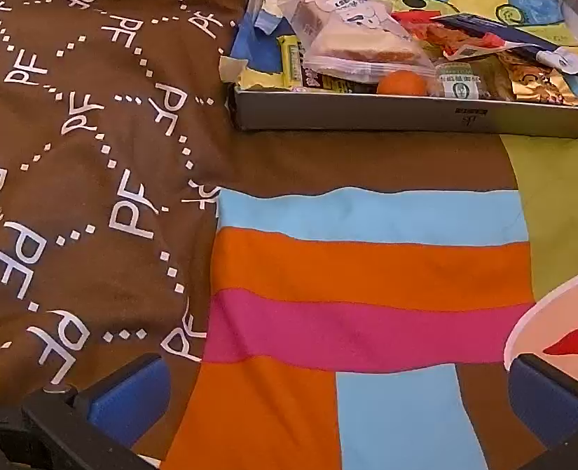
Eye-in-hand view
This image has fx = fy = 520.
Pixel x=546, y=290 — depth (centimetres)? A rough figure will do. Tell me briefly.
It's 29 cm away.
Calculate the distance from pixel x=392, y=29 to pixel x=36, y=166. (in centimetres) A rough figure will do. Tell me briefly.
approx 27 cm
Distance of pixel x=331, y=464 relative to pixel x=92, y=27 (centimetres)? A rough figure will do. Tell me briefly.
Roughly 31 cm in a straight line.
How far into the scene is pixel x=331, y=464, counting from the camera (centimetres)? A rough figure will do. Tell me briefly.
21 cm.
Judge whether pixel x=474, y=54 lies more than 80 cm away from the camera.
nope
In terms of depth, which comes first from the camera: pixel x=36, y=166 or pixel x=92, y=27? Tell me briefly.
Pixel x=36, y=166 is nearer.
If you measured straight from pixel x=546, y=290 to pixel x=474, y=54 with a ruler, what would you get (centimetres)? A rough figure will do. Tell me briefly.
Straight line: 19 cm.
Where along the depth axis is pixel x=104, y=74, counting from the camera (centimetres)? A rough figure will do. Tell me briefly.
It's 32 cm away.
